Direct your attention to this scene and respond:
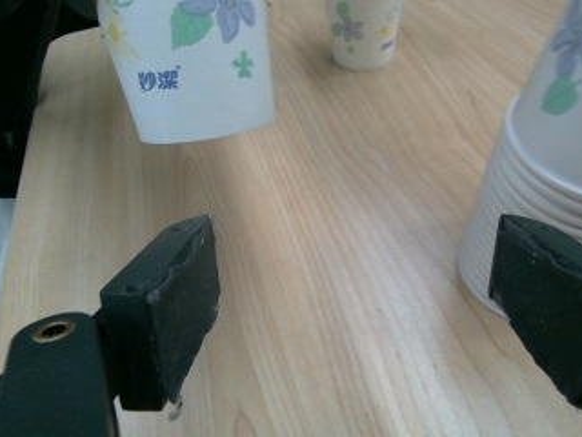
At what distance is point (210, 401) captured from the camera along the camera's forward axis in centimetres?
19.0

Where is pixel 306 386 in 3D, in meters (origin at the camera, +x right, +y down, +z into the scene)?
(0.008, 0.080, 0.187)

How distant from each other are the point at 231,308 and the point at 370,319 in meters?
0.075

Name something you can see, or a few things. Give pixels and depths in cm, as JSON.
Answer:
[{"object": "held cup", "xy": [188, 62], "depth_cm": 12.9}]

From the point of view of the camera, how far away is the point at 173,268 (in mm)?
77

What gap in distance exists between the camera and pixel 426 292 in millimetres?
206

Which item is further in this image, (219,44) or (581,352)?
(219,44)

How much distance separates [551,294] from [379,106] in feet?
0.836

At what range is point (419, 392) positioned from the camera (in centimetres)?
17.7

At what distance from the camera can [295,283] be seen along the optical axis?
22.2 centimetres

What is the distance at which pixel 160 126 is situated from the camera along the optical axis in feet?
0.464

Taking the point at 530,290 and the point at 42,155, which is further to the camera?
the point at 42,155

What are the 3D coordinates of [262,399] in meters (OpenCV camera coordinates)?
(-0.013, 0.085, 0.187)

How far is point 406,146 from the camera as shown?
27.5 centimetres

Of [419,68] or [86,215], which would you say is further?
[419,68]

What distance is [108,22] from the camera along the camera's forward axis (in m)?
0.130

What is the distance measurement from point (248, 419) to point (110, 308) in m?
0.138

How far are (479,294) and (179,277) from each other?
170 mm
